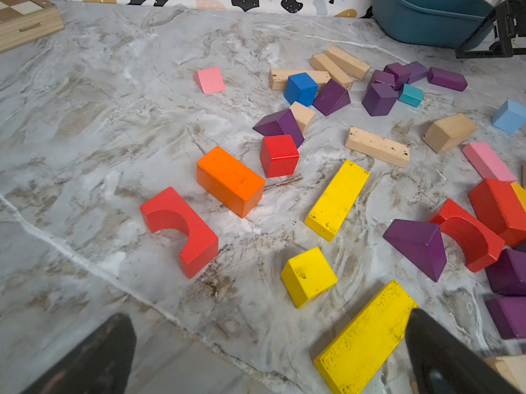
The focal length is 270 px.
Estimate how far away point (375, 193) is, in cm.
28.8
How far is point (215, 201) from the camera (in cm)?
24.6
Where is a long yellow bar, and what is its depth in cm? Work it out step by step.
Pixel: (364, 338)
Endpoints: (329, 386), (412, 298)
Span in pixels = √((412 − 329)² + (386 − 298)²) = 121 px
Real span ≈ 8.8 cm
Distance from the camera = focal length × real span ÷ span in pixels = 270 × 8.8 ÷ 121 = 19.6 cm
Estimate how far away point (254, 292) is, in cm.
20.7
